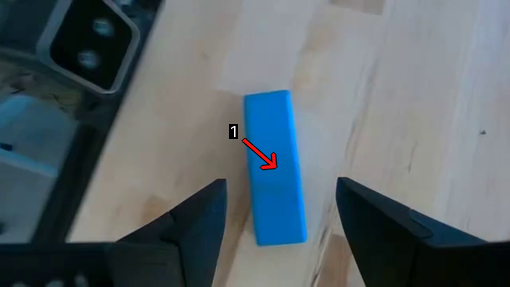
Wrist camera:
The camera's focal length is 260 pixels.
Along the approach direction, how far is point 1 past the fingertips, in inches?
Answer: about 0.9 in
